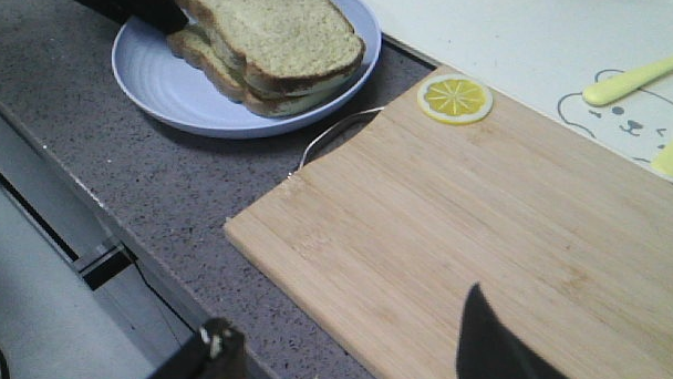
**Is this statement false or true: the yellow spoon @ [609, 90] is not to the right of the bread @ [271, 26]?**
false

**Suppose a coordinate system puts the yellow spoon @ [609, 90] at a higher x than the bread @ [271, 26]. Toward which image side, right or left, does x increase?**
right

